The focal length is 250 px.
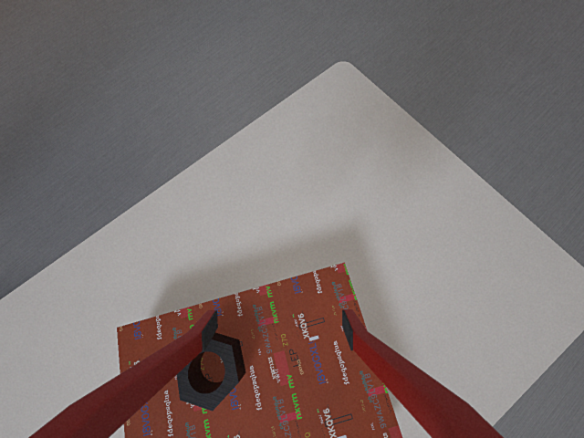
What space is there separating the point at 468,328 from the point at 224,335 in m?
0.197

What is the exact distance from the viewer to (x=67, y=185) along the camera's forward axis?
10.46 inches

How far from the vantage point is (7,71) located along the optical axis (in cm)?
31.4

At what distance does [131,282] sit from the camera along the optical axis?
0.767 ft

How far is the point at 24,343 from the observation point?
22.4cm

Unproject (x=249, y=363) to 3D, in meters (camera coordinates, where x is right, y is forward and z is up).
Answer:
(-0.030, 0.180, -0.104)

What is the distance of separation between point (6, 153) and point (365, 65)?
0.415m

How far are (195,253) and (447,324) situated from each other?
0.230m

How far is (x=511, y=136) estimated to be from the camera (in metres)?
0.253

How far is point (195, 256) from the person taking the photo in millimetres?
237

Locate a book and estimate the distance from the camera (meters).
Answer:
(280,367), 0.179 meters

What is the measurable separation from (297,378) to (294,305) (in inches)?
1.91

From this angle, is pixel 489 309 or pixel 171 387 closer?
pixel 171 387

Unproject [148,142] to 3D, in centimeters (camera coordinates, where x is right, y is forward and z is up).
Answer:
(-15.7, 27.5, 8.3)

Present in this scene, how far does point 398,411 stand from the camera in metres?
0.196

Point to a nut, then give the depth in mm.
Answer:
(207, 389), 166 mm

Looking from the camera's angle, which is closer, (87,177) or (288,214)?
(288,214)

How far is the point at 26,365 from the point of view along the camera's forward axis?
0.219 meters

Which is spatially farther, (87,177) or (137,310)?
(87,177)
